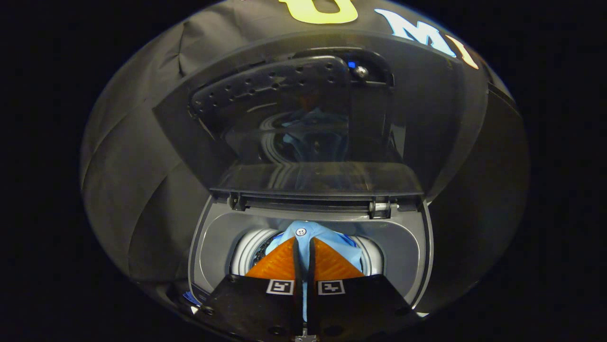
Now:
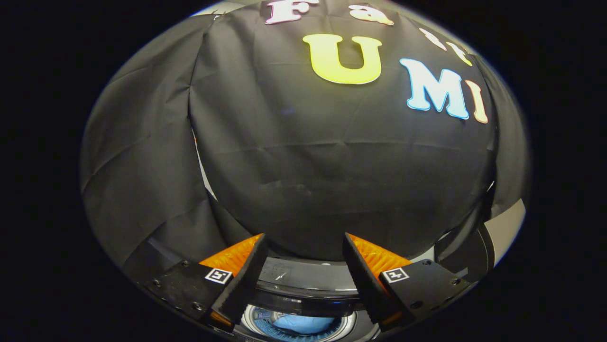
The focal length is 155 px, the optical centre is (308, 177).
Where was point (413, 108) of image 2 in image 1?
[397, 40]
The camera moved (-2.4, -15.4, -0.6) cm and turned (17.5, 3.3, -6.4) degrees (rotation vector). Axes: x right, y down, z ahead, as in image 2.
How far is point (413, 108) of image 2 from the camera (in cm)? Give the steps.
In image 1: (397, 40)
Lens distortion: too large to triangulate
Depth by eye ~ 47.7 cm
